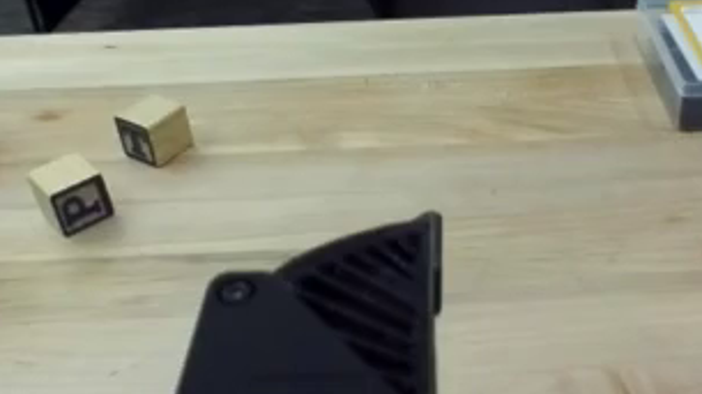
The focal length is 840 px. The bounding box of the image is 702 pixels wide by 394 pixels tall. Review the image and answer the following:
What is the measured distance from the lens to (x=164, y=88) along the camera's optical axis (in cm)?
56.5

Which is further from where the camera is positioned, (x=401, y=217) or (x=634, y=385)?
(x=401, y=217)

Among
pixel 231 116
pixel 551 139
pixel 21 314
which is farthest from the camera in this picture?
pixel 231 116

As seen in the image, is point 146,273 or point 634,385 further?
point 146,273

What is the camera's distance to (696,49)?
1.575 feet

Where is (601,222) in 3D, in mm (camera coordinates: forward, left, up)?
(424, -130, -13)

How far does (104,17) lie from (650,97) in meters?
2.09

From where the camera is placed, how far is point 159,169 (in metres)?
0.49

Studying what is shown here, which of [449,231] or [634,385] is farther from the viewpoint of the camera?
[449,231]

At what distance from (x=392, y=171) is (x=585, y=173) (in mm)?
108

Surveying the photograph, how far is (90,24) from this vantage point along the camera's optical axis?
233.1 cm

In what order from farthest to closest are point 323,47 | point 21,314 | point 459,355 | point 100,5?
point 100,5 > point 323,47 > point 21,314 > point 459,355

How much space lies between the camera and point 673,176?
1.465ft

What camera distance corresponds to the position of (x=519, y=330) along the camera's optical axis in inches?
14.88

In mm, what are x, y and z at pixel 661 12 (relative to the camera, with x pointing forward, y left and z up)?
(523, -202, 120)

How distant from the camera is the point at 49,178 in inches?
17.78

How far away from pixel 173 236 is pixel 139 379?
9.1 centimetres

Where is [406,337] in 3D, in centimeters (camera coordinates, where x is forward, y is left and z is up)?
(13.1, -0.9, -2.2)

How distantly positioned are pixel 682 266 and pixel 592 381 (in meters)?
0.09

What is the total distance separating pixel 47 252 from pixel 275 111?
0.16m

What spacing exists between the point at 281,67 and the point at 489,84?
0.14 meters

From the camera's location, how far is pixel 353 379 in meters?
0.12

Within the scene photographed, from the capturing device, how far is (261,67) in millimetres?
571
